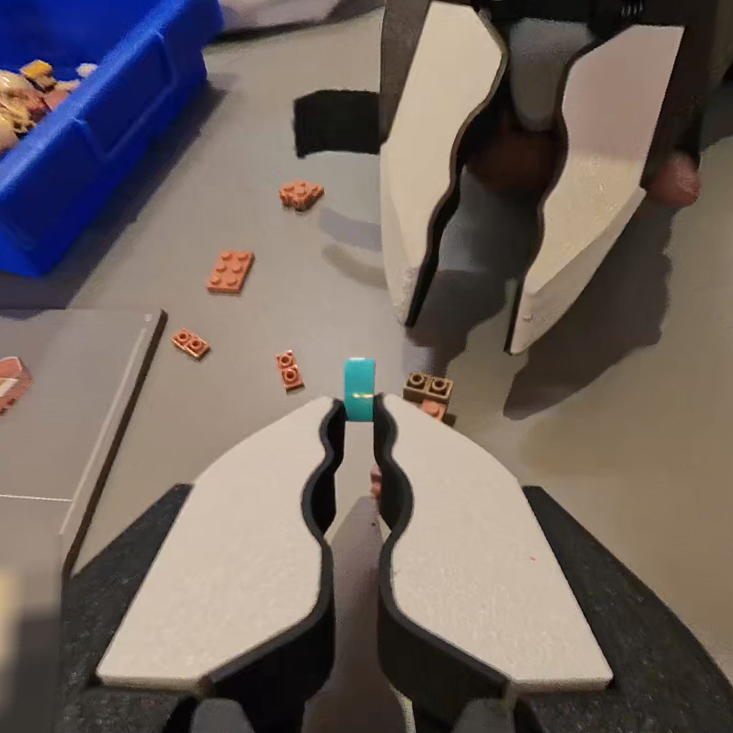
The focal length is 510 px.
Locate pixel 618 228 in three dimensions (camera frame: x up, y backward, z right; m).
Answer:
(0.037, -0.155, 0.072)

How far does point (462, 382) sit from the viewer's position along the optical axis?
199 millimetres

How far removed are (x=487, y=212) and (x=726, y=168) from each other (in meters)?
0.11

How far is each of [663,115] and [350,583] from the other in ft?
0.53

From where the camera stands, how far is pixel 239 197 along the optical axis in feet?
0.94

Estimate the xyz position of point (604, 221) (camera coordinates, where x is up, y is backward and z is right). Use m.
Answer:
(0.039, -0.154, 0.067)

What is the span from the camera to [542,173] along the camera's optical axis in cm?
21.6

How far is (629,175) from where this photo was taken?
0.502ft

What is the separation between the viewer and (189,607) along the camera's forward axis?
6.6cm

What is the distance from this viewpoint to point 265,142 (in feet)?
1.03

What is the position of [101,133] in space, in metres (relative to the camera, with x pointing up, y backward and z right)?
(0.108, -0.264, -0.128)

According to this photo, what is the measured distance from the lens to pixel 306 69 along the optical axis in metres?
0.36

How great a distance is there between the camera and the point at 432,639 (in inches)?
2.45

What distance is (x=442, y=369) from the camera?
0.667 feet
